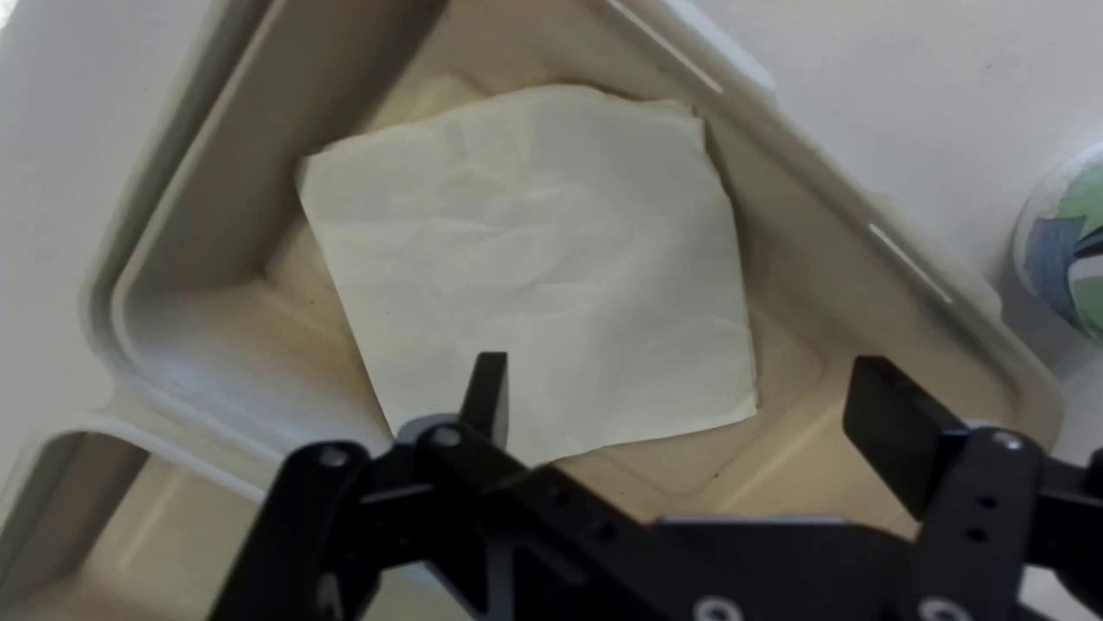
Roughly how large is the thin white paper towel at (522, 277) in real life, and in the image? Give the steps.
Actual size ≈ 12.3 cm
Opposite edges: (346, 313), (735, 235)
Apparent size = √((735 - 346)² + (313 - 235)²) = 397 px
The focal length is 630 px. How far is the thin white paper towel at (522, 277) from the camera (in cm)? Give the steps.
Distance = focal length · actual size / apparent size = 630 · 12.3 / 397 = 19.5 cm
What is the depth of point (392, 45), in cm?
17.0
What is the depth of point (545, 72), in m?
0.17
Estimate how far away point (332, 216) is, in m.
0.18
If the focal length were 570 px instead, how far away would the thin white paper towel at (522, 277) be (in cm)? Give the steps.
Distance = focal length · actual size / apparent size = 570 · 12.3 / 397 = 17.7 cm
